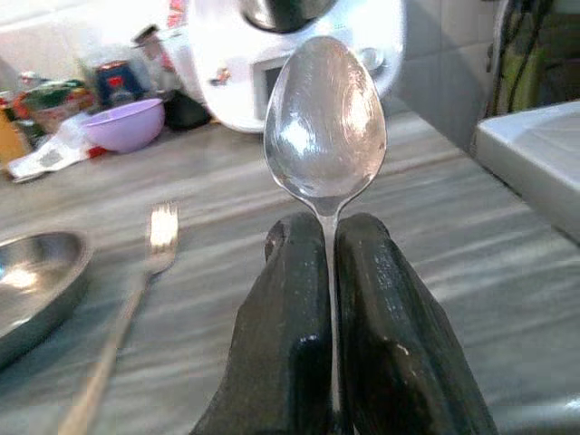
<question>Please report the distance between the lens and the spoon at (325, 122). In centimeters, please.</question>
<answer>12.1 cm.</answer>
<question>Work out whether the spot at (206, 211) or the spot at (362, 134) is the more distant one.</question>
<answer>The spot at (206, 211).</answer>
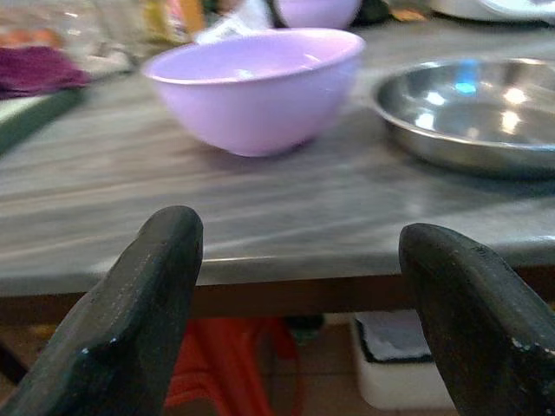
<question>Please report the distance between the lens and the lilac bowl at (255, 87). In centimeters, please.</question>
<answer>18.7 cm.</answer>
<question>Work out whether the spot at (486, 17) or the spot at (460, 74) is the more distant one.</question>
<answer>The spot at (486, 17).</answer>
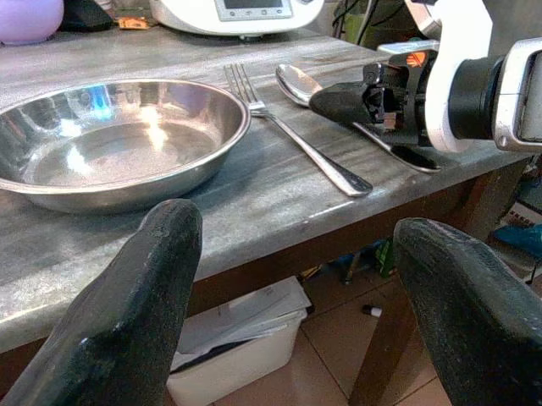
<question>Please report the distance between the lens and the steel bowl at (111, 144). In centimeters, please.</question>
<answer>24.7 cm.</answer>
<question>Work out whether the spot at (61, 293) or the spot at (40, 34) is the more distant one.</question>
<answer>The spot at (40, 34).</answer>
